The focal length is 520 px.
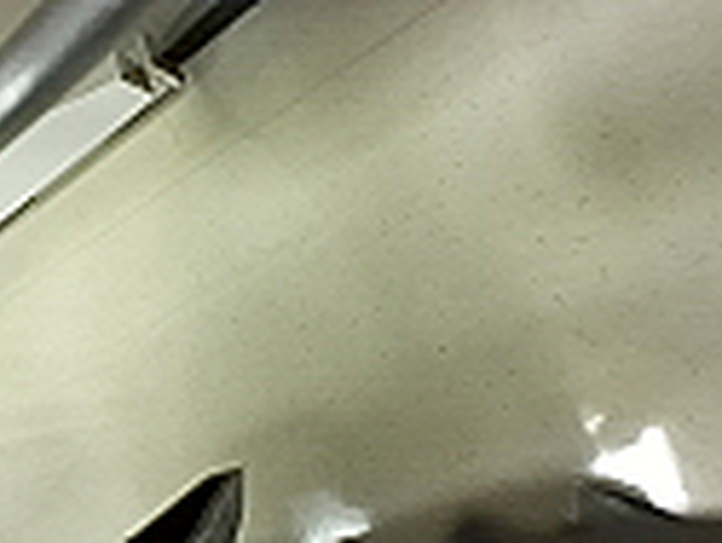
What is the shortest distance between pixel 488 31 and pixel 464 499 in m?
0.613

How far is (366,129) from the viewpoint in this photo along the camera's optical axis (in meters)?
0.766

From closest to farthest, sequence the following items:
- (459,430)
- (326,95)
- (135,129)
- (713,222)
1. (713,222)
2. (459,430)
3. (326,95)
4. (135,129)

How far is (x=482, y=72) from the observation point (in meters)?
0.704

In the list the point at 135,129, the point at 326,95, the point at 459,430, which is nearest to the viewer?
the point at 459,430

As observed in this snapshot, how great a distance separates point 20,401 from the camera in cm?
107.4

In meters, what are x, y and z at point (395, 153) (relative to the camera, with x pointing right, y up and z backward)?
(0.049, 0.169, -0.747)

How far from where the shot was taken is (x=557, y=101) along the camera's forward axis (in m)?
0.663

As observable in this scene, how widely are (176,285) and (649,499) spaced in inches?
29.44

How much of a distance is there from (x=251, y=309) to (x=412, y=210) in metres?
0.306

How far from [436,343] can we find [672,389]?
26.8 cm

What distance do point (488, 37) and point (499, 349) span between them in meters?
0.411

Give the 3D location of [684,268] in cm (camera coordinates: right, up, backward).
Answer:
(35.5, 0.3, -59.9)

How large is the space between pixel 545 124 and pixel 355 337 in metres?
0.379

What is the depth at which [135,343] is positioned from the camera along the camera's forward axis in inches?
36.89

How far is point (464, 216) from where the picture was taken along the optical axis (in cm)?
70.2

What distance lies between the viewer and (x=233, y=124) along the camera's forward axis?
86.8 cm

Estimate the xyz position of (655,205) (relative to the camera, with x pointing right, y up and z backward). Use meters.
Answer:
(0.332, 0.076, -0.613)

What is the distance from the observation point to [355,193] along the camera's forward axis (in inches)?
30.28

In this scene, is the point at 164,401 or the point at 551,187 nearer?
the point at 551,187

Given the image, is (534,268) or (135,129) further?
(135,129)

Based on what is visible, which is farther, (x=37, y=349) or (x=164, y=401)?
(x=37, y=349)

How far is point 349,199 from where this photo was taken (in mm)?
772
